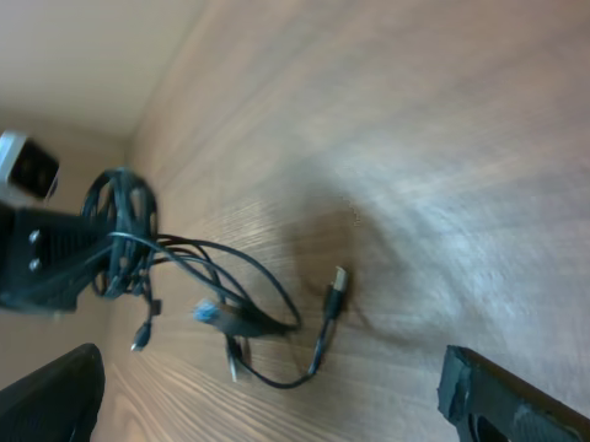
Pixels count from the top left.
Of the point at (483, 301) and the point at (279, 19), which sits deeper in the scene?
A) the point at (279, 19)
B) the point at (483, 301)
A
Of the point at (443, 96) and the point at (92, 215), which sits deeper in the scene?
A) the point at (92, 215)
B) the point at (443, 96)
A
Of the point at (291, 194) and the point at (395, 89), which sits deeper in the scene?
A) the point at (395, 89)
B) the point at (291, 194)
B
